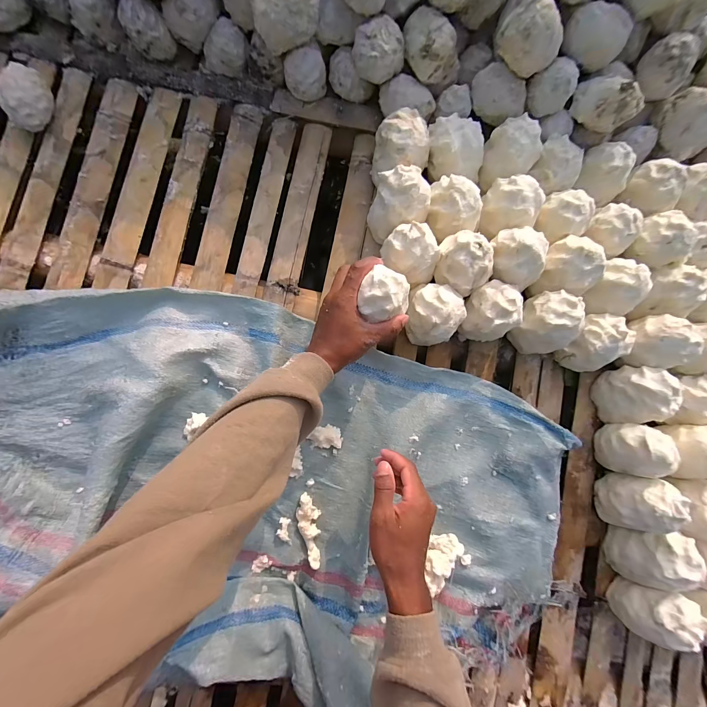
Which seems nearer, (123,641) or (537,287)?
(123,641)

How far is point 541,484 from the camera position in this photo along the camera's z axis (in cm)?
51.4

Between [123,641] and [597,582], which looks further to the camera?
[597,582]

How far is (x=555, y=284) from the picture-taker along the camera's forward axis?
488mm

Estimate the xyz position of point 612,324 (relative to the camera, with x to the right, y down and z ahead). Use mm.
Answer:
(389, -43, 480)

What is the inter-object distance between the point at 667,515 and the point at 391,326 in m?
0.455

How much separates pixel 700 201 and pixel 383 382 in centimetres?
58.3

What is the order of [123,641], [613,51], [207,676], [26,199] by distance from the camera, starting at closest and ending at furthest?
[123,641]
[207,676]
[613,51]
[26,199]

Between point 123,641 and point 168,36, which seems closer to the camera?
point 123,641

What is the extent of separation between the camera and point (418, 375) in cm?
51.0

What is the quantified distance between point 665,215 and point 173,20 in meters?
0.814

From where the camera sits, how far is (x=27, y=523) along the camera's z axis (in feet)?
1.393

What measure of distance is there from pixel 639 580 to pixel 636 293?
44.1 centimetres

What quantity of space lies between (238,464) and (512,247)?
445 millimetres

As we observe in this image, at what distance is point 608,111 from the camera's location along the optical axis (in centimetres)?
45.9

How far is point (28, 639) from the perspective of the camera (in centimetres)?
17.2

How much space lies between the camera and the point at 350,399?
0.506m

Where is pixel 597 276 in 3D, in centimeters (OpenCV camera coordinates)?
(35.3, -11.2, 46.2)

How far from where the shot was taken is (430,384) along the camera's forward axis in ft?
1.715

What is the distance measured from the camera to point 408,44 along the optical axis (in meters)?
0.467

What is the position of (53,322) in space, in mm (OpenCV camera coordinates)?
(-427, -44, 456)

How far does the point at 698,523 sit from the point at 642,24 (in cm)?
73.0

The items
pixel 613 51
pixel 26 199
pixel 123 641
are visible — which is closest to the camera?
pixel 123 641
